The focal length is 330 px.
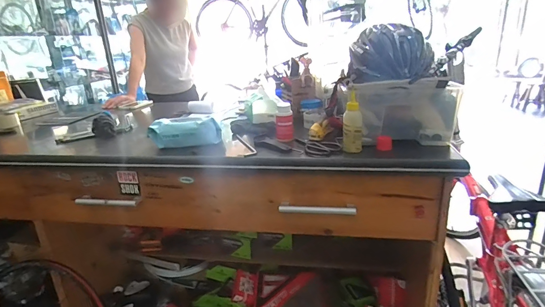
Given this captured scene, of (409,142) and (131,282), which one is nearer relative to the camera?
(409,142)

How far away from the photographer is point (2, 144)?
1.55m

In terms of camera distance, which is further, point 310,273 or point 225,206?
point 310,273

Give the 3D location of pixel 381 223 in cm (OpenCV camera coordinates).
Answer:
(26.5, 17.0, 79.8)

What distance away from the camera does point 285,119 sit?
0.86 metres

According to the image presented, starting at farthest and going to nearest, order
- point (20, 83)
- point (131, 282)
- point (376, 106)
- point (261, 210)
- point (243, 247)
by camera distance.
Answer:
point (20, 83) → point (131, 282) → point (243, 247) → point (261, 210) → point (376, 106)

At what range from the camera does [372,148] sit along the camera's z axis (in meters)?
0.78

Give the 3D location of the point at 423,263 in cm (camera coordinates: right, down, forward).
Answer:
(46.9, 34.2, 101.7)

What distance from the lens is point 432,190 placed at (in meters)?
0.74

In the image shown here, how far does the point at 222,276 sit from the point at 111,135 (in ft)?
2.27

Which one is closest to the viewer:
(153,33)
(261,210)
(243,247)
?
(261,210)

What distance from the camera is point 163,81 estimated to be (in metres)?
2.03

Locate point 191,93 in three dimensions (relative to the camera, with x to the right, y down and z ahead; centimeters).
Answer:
(-53.3, -39.7, 215.4)

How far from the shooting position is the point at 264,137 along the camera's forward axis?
2.885ft

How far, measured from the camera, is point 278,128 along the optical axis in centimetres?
87.0

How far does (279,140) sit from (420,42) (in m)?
0.41

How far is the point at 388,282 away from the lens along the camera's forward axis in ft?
3.61

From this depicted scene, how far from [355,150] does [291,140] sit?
174mm

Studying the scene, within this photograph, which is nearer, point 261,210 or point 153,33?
point 261,210

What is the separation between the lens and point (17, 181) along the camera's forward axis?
0.97 meters

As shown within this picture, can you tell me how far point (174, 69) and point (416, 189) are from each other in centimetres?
171.5

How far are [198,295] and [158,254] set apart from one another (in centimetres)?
25.0

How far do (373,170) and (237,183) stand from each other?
330 millimetres
